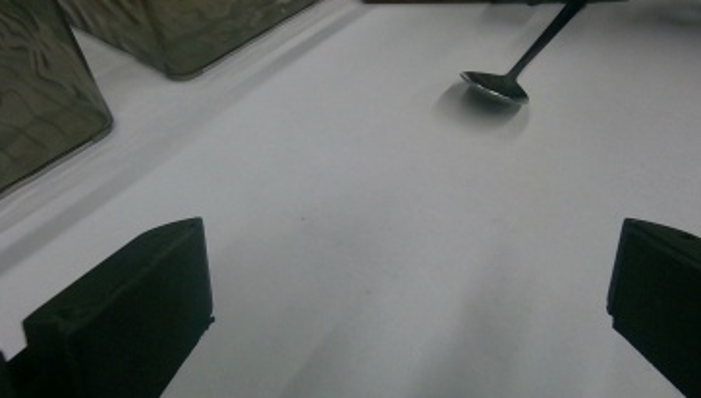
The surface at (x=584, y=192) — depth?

The camera is 182 millimetres from the surface at (x=584, y=192).

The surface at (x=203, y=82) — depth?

The camera is 216 millimetres from the surface at (x=203, y=82).

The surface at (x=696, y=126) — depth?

The camera is 216 millimetres from the surface at (x=696, y=126).

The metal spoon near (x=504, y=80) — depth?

The camera is 220 millimetres from the metal spoon near (x=504, y=80).

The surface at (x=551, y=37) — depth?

The camera is 265 millimetres from the surface at (x=551, y=37).

